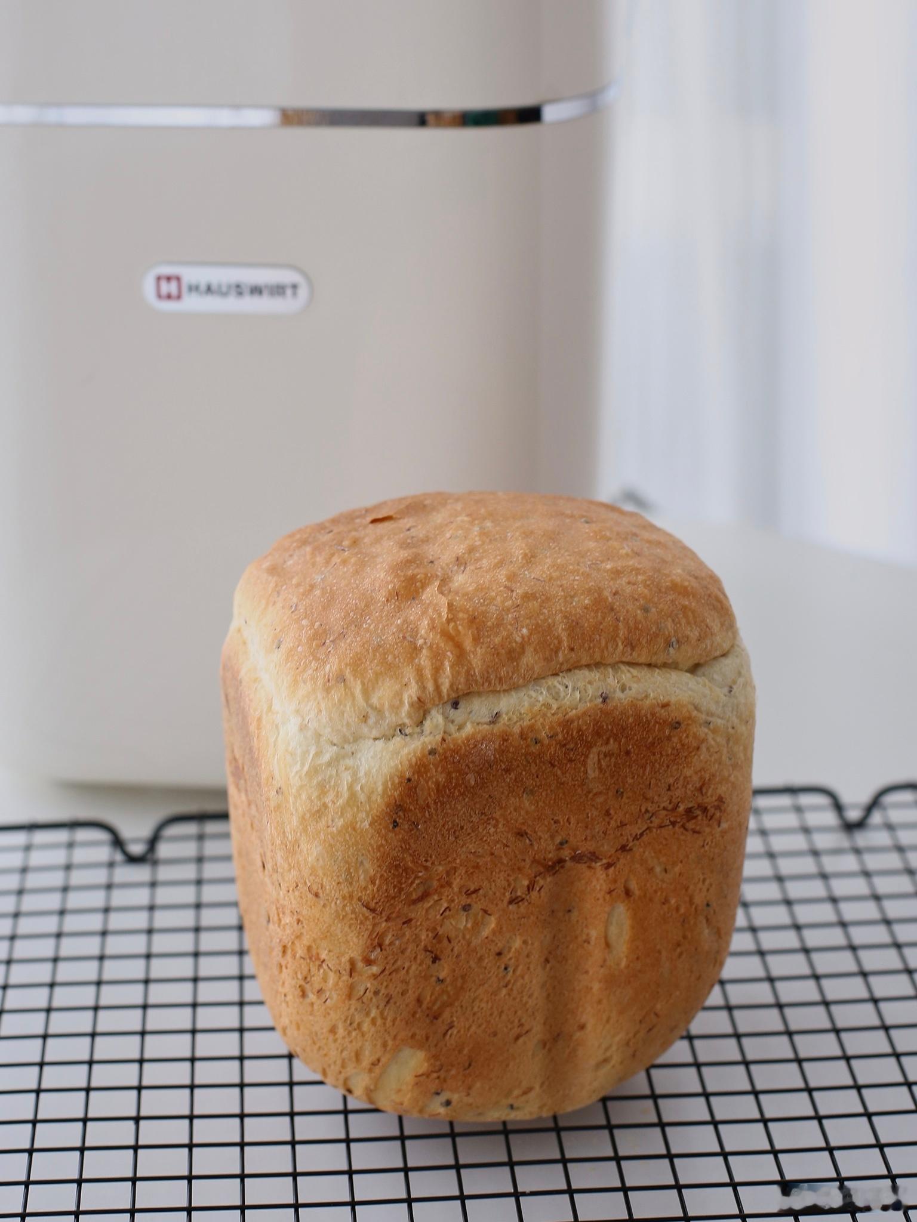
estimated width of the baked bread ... 12.9 cm
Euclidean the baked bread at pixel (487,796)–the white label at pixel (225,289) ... 21.8 cm
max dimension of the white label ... 5.2 cm
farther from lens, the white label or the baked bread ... the white label
